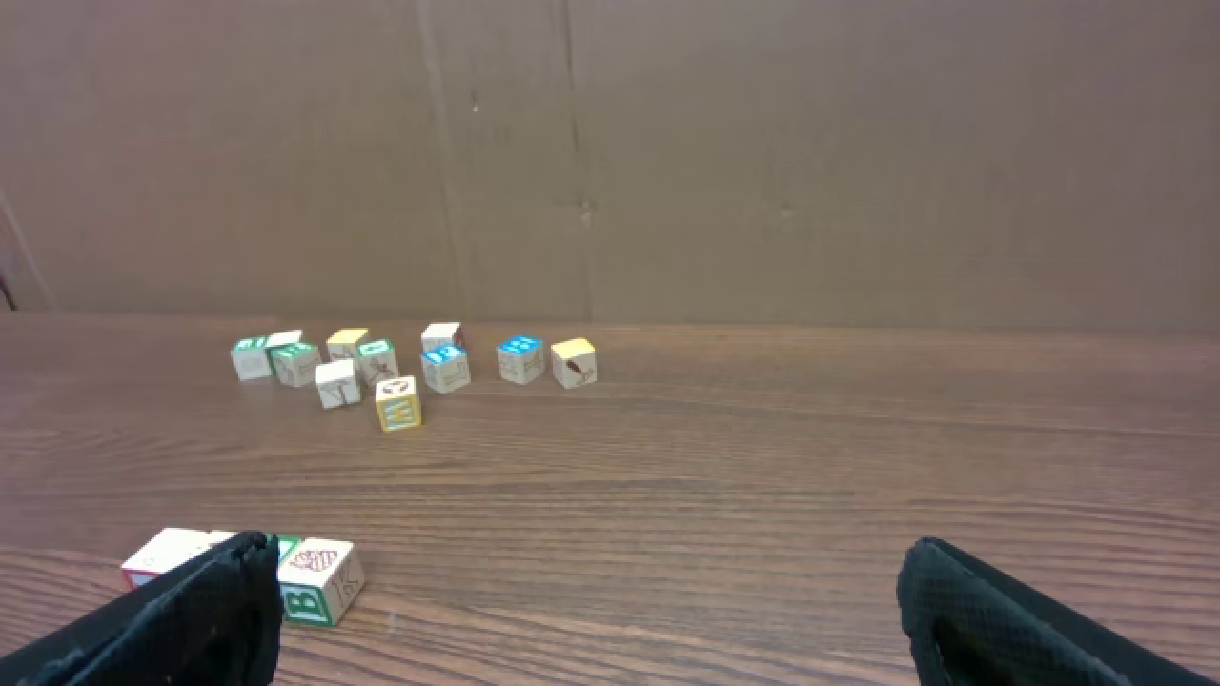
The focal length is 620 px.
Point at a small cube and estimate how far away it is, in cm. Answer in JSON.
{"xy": [319, 572], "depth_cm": 31.4}
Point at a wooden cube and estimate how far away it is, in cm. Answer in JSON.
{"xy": [519, 353], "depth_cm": 53.1}
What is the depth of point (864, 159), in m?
0.536
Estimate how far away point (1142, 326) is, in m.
0.540
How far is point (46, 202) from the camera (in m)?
0.796
